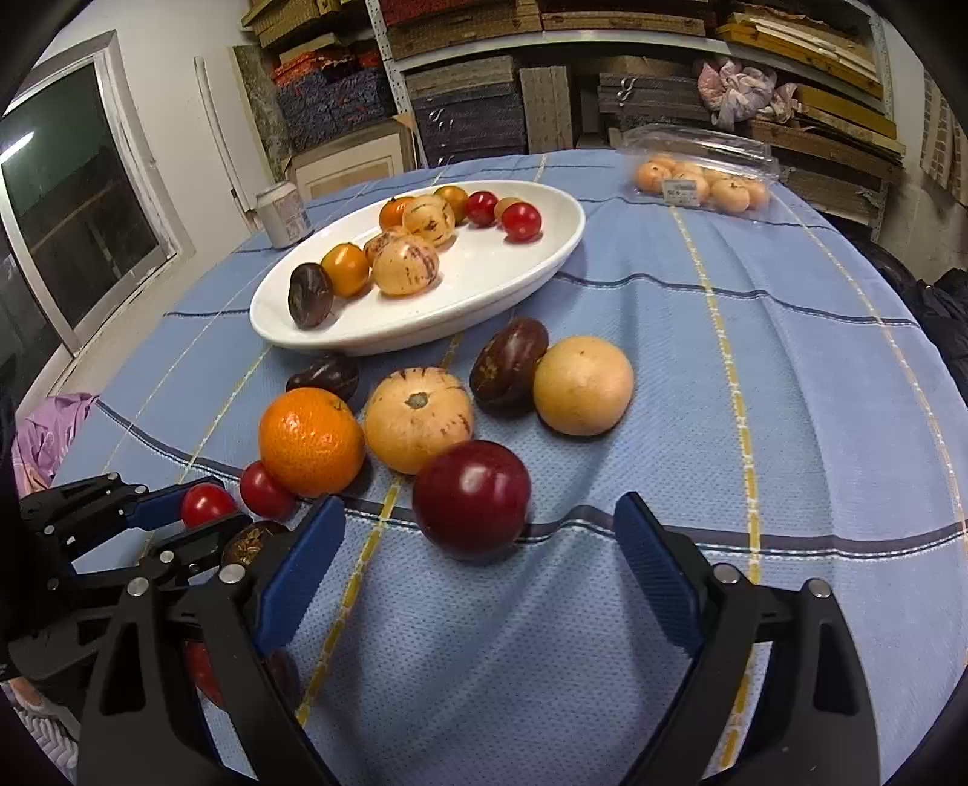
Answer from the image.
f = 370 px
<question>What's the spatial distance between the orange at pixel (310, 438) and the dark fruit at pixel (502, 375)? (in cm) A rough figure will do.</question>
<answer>8 centimetres</answer>
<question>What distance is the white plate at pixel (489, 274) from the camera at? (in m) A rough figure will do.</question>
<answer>0.24 metres</answer>
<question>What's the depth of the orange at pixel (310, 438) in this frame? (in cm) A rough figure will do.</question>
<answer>13 centimetres</answer>
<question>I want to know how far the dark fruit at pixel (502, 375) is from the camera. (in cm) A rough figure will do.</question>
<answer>15 centimetres</answer>
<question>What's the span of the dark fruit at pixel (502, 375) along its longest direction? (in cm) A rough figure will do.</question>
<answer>4 centimetres</answer>
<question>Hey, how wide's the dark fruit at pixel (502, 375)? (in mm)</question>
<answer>24 millimetres</answer>
